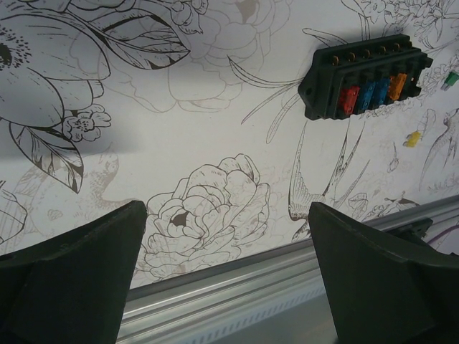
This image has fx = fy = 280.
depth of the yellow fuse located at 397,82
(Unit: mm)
about 202 mm
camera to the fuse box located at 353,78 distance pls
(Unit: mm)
about 183 mm
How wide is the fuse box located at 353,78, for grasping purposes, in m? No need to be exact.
about 0.05 m
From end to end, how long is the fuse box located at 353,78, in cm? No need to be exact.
about 10 cm
